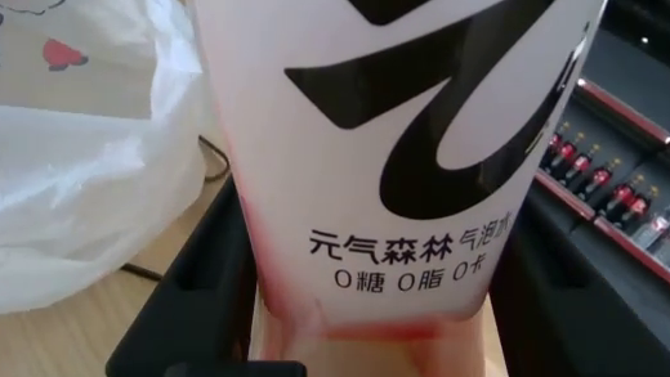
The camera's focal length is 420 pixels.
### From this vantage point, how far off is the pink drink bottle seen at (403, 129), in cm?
Roughly 5.6 centimeters.

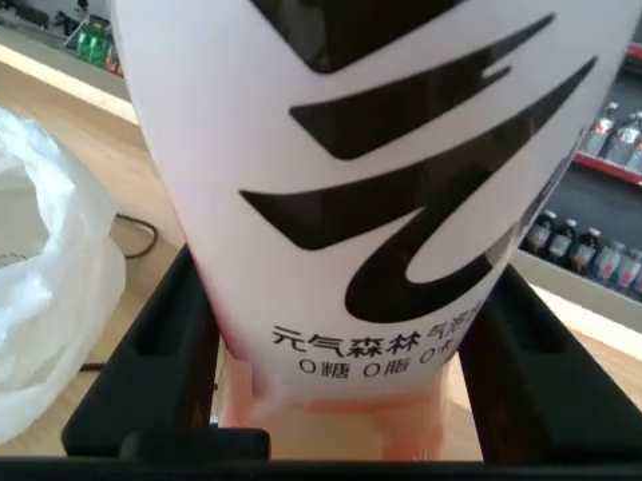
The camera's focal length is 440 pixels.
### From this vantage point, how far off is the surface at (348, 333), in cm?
Roughly 7.5 centimeters.

